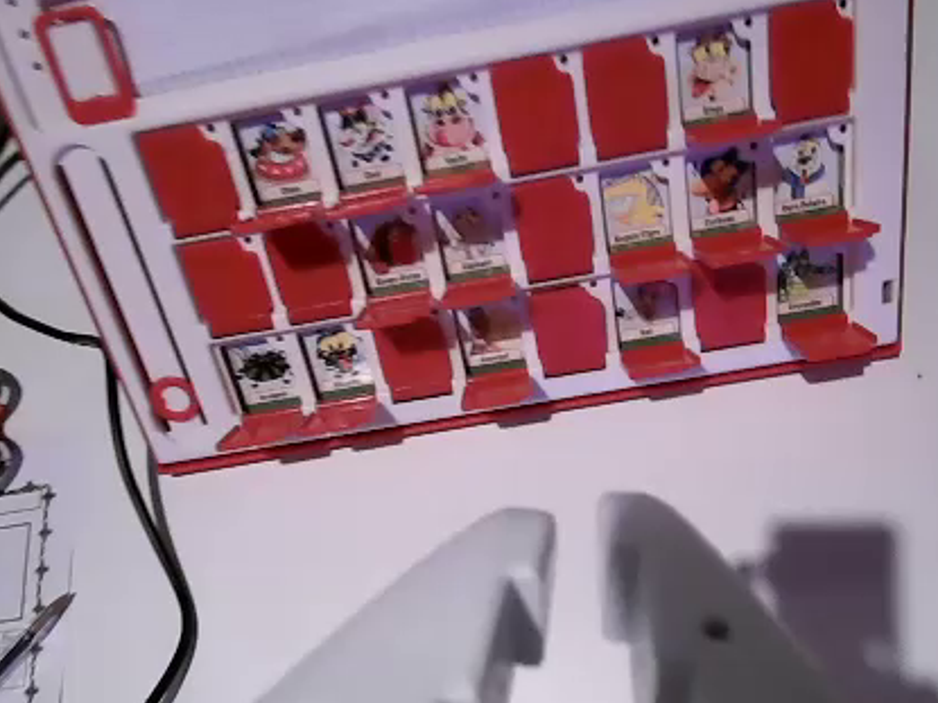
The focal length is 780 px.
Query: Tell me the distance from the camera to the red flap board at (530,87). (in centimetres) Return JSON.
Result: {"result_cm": 27.2}
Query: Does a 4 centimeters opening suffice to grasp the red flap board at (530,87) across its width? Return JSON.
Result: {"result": true}
